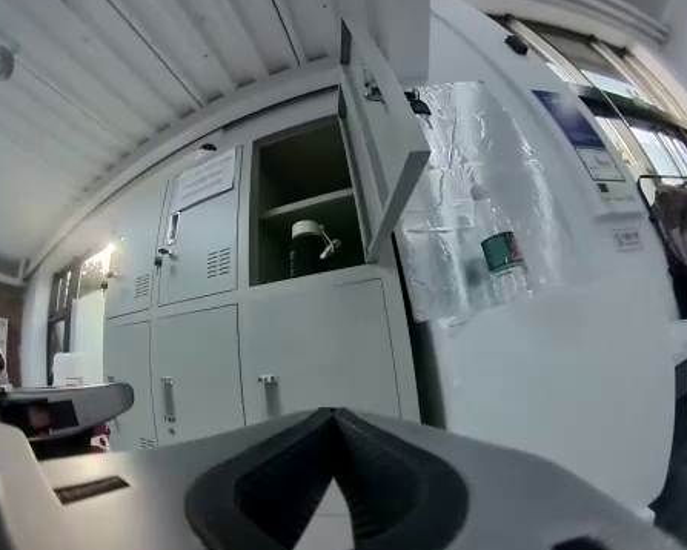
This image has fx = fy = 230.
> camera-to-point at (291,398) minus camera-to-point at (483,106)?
Close to -7.2 inches.
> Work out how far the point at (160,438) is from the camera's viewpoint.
15.2 inches, roughly.
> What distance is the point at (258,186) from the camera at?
Roughly 21.9 inches from the viewpoint.
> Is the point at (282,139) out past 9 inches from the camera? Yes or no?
Yes.
